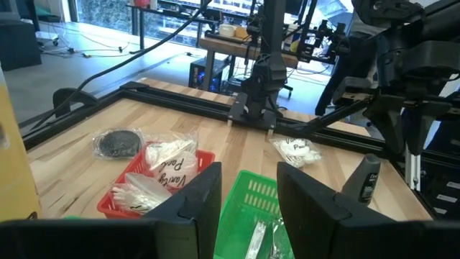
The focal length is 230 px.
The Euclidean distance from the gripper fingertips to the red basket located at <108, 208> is 224 millimetres.
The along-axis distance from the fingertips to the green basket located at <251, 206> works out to 206 millimetres.
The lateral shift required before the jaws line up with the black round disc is 223 millimetres left.
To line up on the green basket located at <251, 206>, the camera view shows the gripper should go down.
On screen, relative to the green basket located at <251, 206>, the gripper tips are higher.
